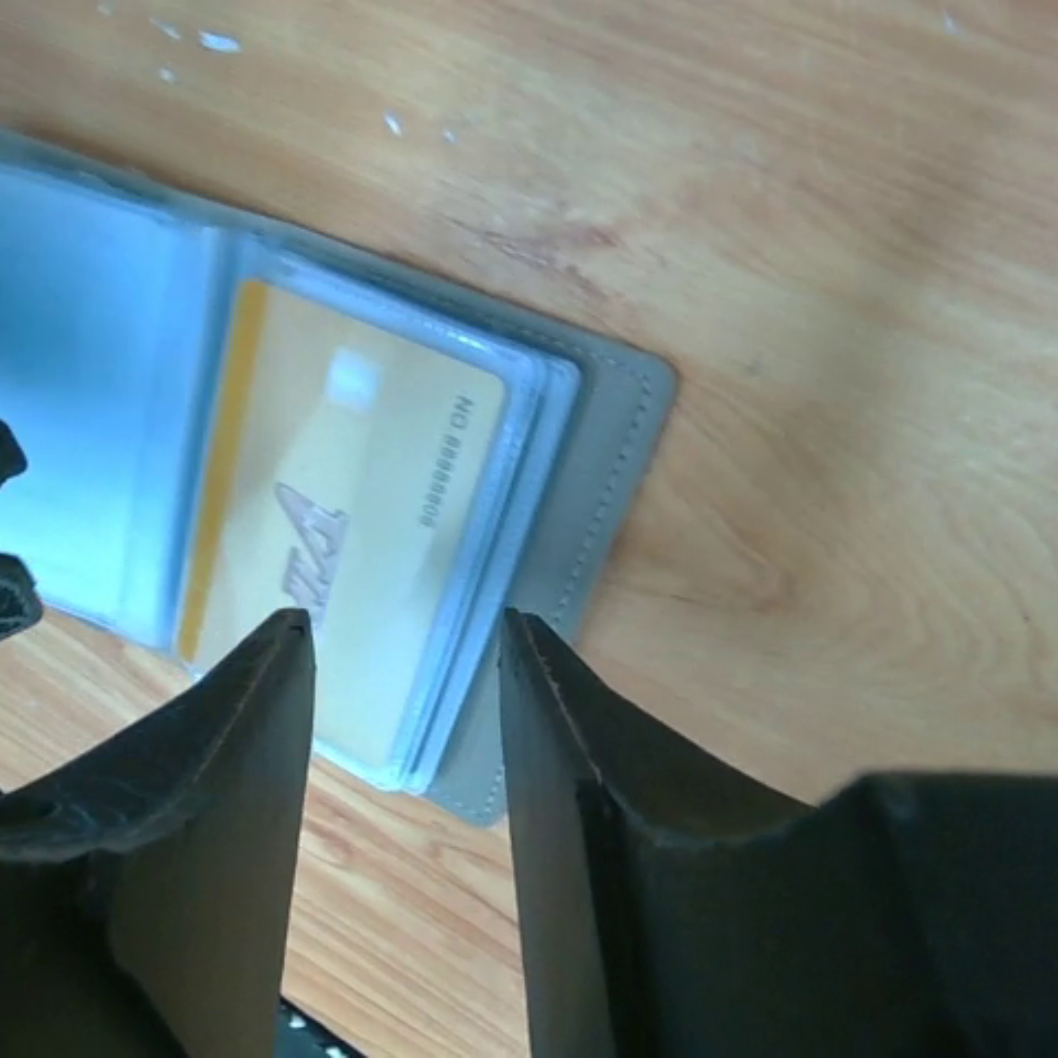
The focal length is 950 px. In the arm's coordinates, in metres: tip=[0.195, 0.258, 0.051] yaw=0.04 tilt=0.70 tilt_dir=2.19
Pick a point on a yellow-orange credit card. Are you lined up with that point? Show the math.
Yellow-orange credit card: at (353, 430)
Where the gripper would land if lowered straight down: (432, 584)
Error right in the picture ≈ -0.016 m
Error up in the picture ≈ 0.028 m
Picture right, in the arm's axes = (cos(yaw), sin(yaw)) = (cos(0.04), sin(0.04)) = (0.999, 0.040)
Picture up, in the arm's axes = (-sin(yaw), cos(yaw)) = (-0.040, 0.999)
Move = error right × picture right + error up × picture up = -0.016 × (0.999, 0.040) + 0.028 × (-0.040, 0.999) = (-0.017, 0.027) m
Goal = tip + move = (0.195, 0.258) + (-0.017, 0.027) = (0.178, 0.285) m
Distance to move = √((-0.017)² + 0.027²) = 0.032 m
Lined up (within 0.02 m)? 0.032 ≥ 0.02, so no
